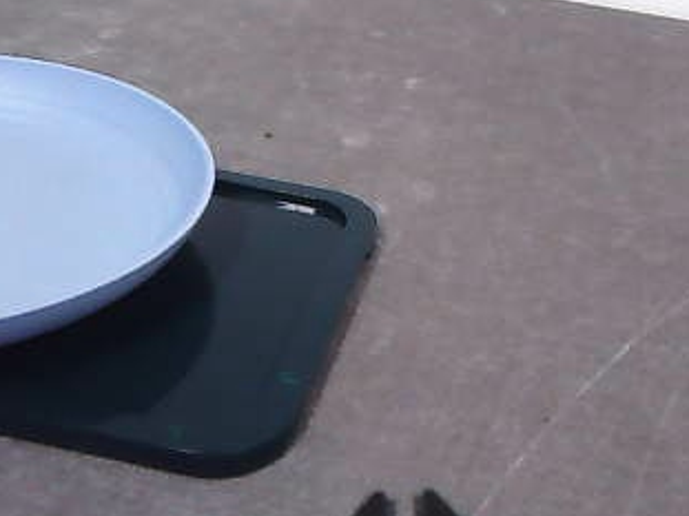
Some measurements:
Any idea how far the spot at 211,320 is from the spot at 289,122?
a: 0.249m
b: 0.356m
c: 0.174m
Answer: c
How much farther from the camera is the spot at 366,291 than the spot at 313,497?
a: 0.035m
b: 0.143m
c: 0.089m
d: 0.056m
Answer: c
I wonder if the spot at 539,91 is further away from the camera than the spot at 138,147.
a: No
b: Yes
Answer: b
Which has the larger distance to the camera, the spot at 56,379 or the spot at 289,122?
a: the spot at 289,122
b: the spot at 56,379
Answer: a
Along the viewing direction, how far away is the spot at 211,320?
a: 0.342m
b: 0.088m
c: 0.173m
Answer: a
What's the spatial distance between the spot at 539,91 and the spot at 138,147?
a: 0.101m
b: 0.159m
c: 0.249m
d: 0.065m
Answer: c
